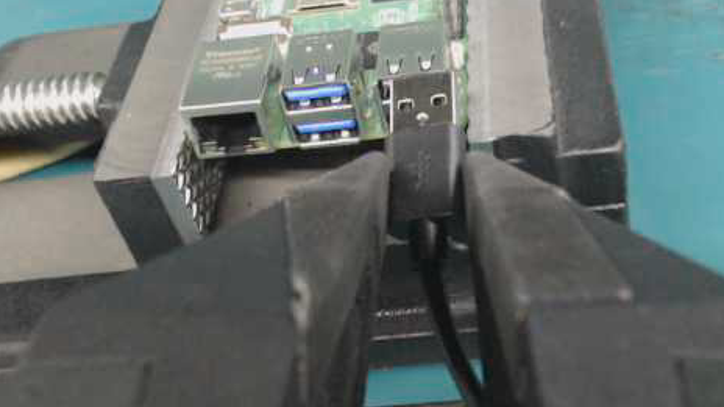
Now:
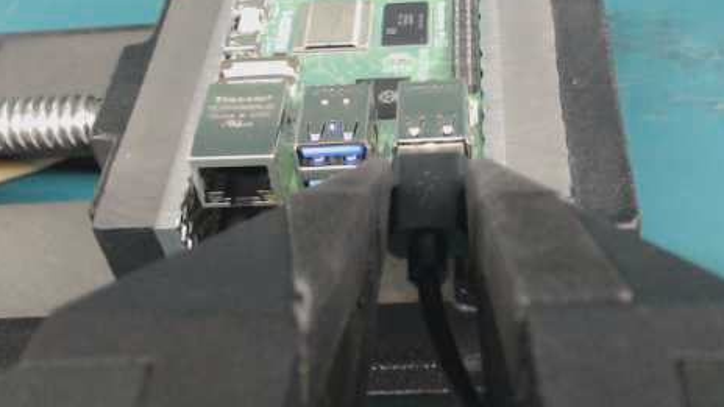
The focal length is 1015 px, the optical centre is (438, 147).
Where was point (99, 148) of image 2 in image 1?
[104, 117]
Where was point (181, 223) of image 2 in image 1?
[178, 172]
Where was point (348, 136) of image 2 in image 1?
[331, 77]
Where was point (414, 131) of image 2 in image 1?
[393, 69]
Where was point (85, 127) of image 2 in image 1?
[94, 101]
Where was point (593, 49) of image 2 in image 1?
out of view
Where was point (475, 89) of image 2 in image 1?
[461, 34]
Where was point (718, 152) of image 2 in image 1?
[721, 98]
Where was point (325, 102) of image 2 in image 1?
[309, 49]
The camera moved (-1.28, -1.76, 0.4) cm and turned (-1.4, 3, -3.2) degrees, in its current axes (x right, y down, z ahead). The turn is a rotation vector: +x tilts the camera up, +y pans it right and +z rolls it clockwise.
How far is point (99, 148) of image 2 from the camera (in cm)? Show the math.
Match in image 1: (104, 117)
Lens distortion: small
Without the rotation = (104, 117) rotated by (1.4, -3, 3.2) degrees = (47, 71)
Disparity in y = 71 - 148 = -77 px
Pixels from centre = 71 - 147 = -76 px
Depth = (focal length · move down - pixels from centre · move ahead) / disparity = (1015 · (-1.76) - (-76) · 0.4) / (-77) = (-1786.4 - (-30.4)) / (-77) = -1756 / (-77) = 22.8 cm
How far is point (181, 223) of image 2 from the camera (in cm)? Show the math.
Match in image 1: (178, 172)
Lens distortion: small
Without the rotation = (178, 172) rotated by (1.4, -3, 3.2) degrees = (120, 131)
Disparity in y = 131 - 223 = -92 px
Pixels from centre = 131 - 147 = -16 px
Depth = (focal length · move down - pixels from centre · move ahead) / disparity = (1015 · (-1.76) - (-16) · 0.4) / (-92) = (-1786.4 - (-6.4)) / (-92) = -1780 / (-92) = 19.3 cm
